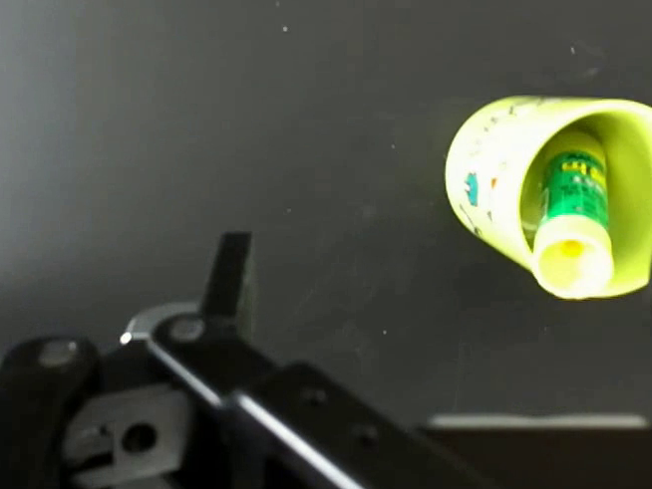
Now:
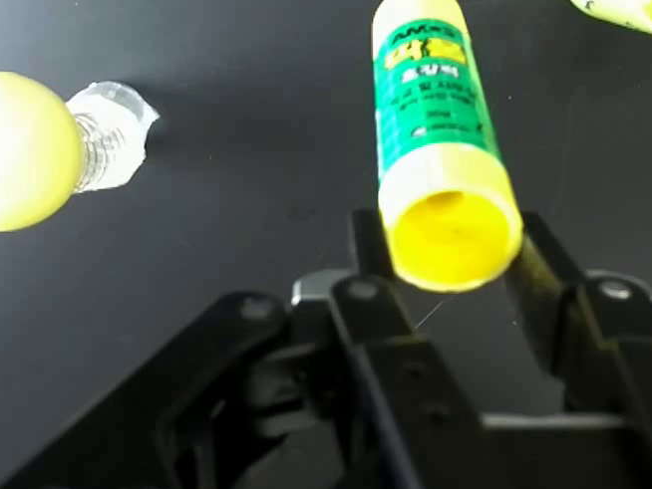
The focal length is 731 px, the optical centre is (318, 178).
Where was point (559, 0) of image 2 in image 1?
[447, 219]
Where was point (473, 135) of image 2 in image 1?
moved
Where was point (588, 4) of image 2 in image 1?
[476, 230]
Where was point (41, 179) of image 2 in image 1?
out of view
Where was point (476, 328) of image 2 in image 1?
out of view
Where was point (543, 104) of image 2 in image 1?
[428, 344]
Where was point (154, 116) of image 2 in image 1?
out of view
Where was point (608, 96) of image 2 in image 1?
[508, 339]
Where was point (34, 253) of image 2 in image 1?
out of view
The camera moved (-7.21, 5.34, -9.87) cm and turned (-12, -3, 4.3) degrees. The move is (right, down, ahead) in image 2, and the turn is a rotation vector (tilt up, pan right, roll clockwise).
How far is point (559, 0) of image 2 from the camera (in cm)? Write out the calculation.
In image 1: (447, 219)
Lens distortion: small
With the camera's turn undone = (447, 219) rotated by (12, 3, -4.3) degrees = (486, 53)
Shift in x = 486 − 559 = -73 px
Pixels from centre = 486 − 318 = 168 px
Depth = (focal length × move right − pixels from centre × move ahead) ÷ shift = (731 × (-7.21) − 168 × (-9.87)) ÷ (-73) = (-5270.51 − (-1658.16)) ÷ (-73) = -3612.35 ÷ (-73) = 49.5 cm
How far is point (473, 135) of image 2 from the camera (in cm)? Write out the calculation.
In image 1: it moved, so can't triangulate
Depth ≈ 16.2 cm
